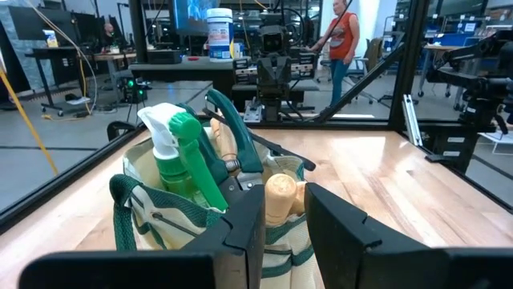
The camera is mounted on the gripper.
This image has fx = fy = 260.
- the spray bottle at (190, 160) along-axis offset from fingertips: 6 centimeters
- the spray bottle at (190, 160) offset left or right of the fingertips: 6 centimeters to the left
